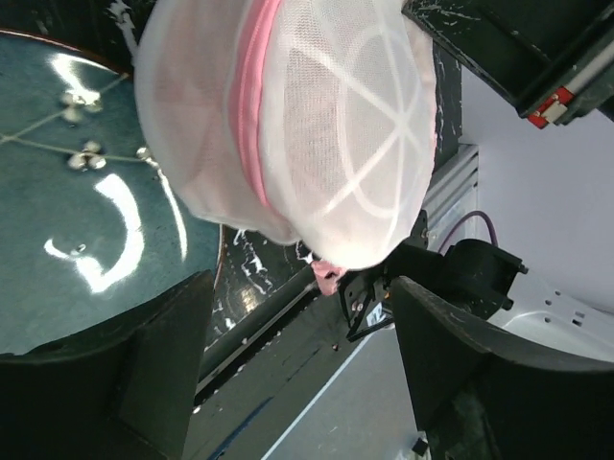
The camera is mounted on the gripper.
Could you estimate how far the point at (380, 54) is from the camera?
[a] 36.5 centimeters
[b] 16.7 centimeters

[b] 16.7 centimeters

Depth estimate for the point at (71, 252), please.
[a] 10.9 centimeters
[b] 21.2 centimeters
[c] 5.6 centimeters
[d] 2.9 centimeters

[b] 21.2 centimeters

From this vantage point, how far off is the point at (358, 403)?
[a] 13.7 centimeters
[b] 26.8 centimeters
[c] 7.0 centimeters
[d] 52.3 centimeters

[d] 52.3 centimeters

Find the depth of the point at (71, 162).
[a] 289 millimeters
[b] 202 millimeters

[b] 202 millimeters

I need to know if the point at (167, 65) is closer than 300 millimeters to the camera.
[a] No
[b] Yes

[b] Yes

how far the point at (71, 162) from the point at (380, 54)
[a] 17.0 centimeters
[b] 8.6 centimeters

[a] 17.0 centimeters

